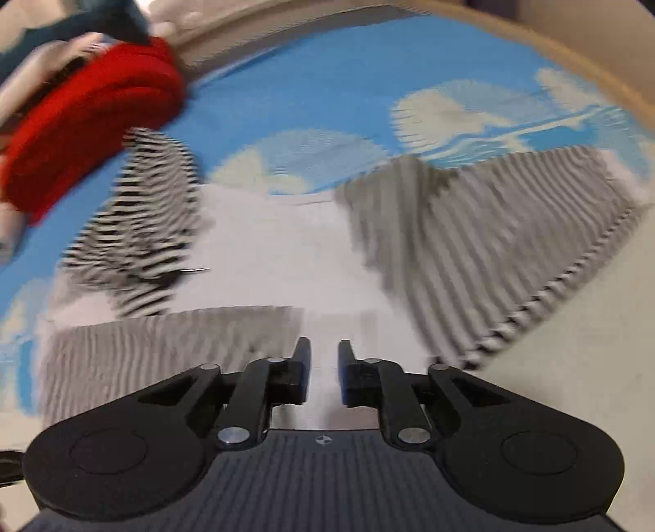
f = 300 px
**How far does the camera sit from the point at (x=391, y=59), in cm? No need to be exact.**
48cm

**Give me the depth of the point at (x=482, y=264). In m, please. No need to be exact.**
0.24m

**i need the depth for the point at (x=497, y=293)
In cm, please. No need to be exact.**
22cm

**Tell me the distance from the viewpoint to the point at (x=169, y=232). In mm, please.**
356mm

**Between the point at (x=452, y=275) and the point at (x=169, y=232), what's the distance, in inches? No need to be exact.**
13in

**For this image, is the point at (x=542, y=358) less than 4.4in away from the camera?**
no

